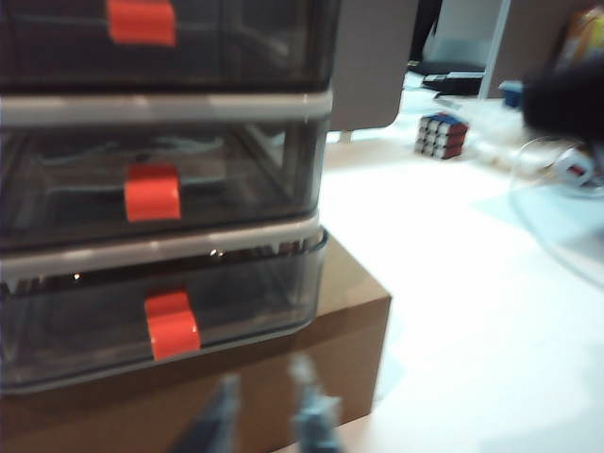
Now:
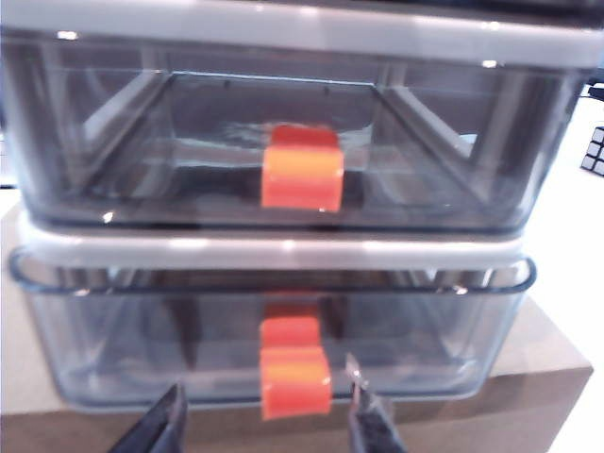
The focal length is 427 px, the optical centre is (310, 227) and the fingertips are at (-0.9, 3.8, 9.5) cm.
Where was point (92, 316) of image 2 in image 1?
[5, 322]
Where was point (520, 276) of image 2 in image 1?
[319, 241]
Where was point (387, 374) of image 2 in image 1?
[248, 323]
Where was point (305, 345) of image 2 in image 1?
[178, 311]
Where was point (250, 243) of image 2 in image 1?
[125, 247]
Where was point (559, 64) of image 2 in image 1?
[301, 117]
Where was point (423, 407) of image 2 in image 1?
[278, 342]
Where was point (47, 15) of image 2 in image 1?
out of view
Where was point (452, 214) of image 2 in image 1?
[269, 207]
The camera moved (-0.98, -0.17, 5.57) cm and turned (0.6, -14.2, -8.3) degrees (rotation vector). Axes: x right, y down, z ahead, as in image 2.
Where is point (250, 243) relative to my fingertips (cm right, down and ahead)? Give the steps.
In image 1: (125, 247)
Lens distortion: small, but the parallax is too slight for a reliable depth
Depth ≈ 10.4 cm
Right of the camera = (x - centre x) · depth / focal length = (250 - 310) · 10.4 / 427 = -1.5 cm
Down from the camera = (y - centre y) · depth / focal length = (243 - 227) · 10.4 / 427 = 0.4 cm
From the fingertips = (right, down, depth) - fingertips = (-1.5, 0.4, 10.4) - (-0.9, 3.8, 9.5) = (-0.6, -3.4, 0.9) cm
Between the fingers? no
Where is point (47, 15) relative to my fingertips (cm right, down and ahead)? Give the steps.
In image 1: out of view, so can't triangulate
Depth ≈ 8.0 cm
Right of the camera = (x - centre x) · depth / focal length = (47 - 310) · 8.0 / 427 = -4.9 cm
Down from the camera = (y - centre y) · depth / focal length = (15 - 227) · 8.0 / 427 = -4.0 cm
From the fingertips = (right, down, depth) - fingertips = (-4.9, -4.0, 8.0) - (-0.9, 3.8, 9.5) = (-4.0, -7.8, -1.5) cm
Between the fingers? no
